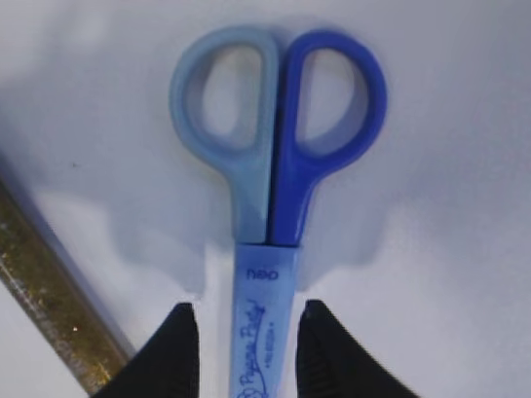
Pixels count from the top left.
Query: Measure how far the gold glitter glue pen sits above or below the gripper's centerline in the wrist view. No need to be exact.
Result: Up 1 cm.
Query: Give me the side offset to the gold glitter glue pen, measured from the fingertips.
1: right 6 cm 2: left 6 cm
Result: 2: left 6 cm
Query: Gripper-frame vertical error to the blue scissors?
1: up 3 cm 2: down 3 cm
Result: 1: up 3 cm
